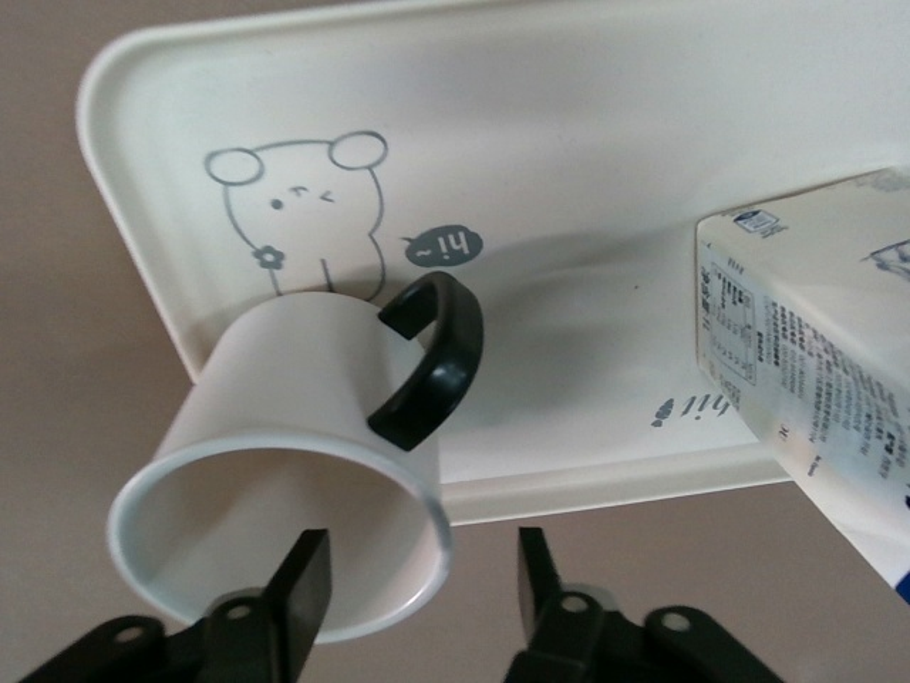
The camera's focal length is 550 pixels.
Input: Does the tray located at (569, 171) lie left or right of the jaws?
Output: right
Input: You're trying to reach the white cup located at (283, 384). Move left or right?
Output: left
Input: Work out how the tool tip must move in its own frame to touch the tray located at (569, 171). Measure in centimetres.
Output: 4.8cm right, 12.0cm up, 3.5cm forward
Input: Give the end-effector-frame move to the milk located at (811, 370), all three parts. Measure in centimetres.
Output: 11.5cm right, 5.6cm up, 0.3cm forward
